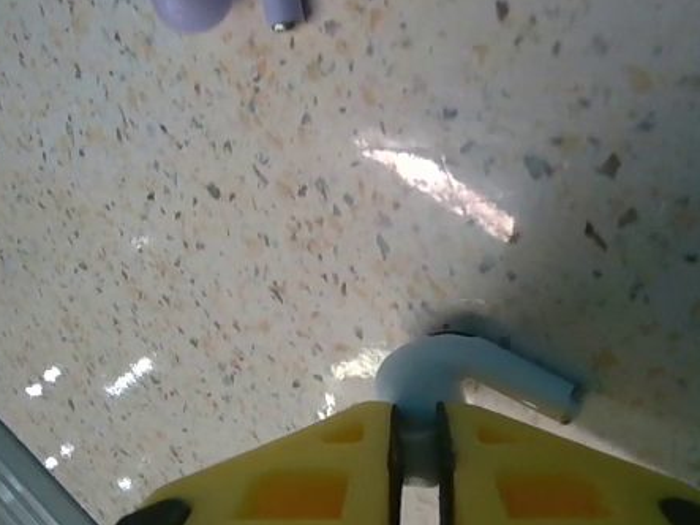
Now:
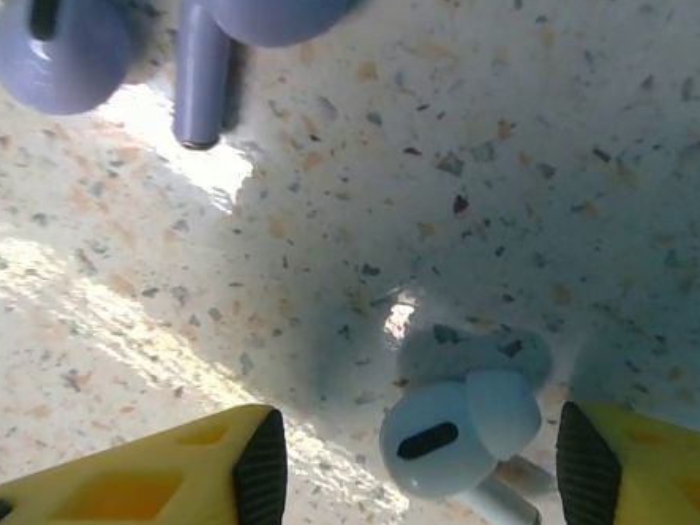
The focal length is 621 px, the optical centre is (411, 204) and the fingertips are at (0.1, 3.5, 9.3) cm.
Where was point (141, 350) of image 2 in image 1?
[310, 251]
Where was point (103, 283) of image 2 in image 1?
[273, 191]
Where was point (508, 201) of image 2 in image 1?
out of view
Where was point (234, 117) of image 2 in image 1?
[313, 3]
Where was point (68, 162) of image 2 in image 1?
[231, 89]
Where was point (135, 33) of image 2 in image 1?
out of view
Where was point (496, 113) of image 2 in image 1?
out of view
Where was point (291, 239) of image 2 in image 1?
[381, 103]
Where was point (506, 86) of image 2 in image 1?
out of view
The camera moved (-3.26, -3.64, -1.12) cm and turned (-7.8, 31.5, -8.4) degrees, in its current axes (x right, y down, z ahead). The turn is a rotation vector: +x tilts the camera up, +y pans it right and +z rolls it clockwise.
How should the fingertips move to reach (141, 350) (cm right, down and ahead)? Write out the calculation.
In image 1: (310, 251)
Lens distortion: small
Without the rotation = (310, 251) rotated by (7.8, -31.5, 8.4) degrees = (-124, 115)
Shift in x = -124 − 141 = -265 px
Pixels from centre = -124 − 411 = -535 px
Depth = (focal length × move right − pixels from centre × move ahead) / shift = (621 × (-3.26) − (-535) × (-1.12)) / (-265) = (-2024.46 − 599.2) / (-265) = -2623.66 / (-265) = 9.9 cm
Right of the camera = (x − centre x) × depth / focal length = (141 − 411) × 9.9 / 621 = -4.3 cm
Down from the camera = (y − centre y) × depth / focal length = (350 − 204) × 9.9 / 621 = 2.3 cm
Offset = (right, down, depth) − fingertips = (-4.3, 2.3, 9.9) − (0.1, 3.5, 9.3) = (-4.4, -1.2, 0.6) cm
Between the fingers? maybe
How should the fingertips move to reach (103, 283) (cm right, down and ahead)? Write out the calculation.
In image 1: (273, 191)
Lens distortion: small
Without the rotation = (273, 191) rotated by (7.8, -31.5, 8.4) degrees = (-183, 23)
Shift in x = -183 − 103 = -286 px
Pixels from centre = -183 − 411 = -594 px
Depth = (focal length × move right − pixels from centre × move ahead) / shift = (621 × (-3.26) − (-594) × (-1.12)) / (-286) = (-2024.46 − 665.28) / (-286) = -2689.74 / (-286) = 9.4 cm
Right of the camera = (x − centre x) × depth / focal length = (103 − 411) × 9.4 / 621 = -4.7 cm
Down from the camera = (y − centre y) × depth / focal length = (283 − 204) × 9.4 / 621 = 1.2 cm
Offset = (right, down, depth) − fingertips = (-4.7, 1.2, 9.4) − (0.1, 3.5, 9.3) = (-4.8, -2.3, 0.1) cm
Between the fingers? no
